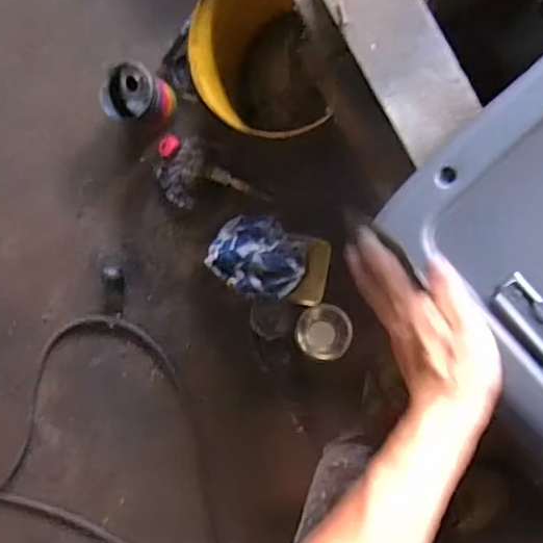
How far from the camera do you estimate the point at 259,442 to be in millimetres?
1174

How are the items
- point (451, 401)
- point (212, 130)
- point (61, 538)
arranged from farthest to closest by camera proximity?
point (61, 538), point (212, 130), point (451, 401)

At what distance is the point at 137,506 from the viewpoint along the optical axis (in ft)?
4.188

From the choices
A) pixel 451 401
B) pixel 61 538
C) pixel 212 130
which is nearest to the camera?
pixel 451 401

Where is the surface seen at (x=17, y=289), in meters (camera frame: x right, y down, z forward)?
(-0.539, 0.039, 1.286)

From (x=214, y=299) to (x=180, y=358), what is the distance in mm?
146

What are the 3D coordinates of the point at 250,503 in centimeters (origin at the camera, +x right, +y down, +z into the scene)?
(-4.2, 45.6, 117.7)

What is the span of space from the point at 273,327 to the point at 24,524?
768 mm

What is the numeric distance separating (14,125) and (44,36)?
0.189 meters

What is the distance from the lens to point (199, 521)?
1.238 m

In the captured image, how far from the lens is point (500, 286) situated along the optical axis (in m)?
0.473

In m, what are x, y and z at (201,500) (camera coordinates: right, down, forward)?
(-0.145, 0.472, 1.235)

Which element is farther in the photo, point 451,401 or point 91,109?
point 91,109

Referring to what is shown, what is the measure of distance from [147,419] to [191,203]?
1.504 feet

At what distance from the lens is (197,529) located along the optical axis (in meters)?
1.240

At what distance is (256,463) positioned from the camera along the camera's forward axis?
1.176m

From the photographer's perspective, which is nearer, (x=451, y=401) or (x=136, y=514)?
(x=451, y=401)

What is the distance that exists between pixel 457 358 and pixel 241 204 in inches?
33.23

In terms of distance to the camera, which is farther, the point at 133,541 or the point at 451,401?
the point at 133,541

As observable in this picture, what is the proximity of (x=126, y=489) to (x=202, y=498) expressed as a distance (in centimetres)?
17.1

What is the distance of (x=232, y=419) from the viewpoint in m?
1.201

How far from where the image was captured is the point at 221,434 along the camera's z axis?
1213 millimetres

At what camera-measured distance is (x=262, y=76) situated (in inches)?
40.95
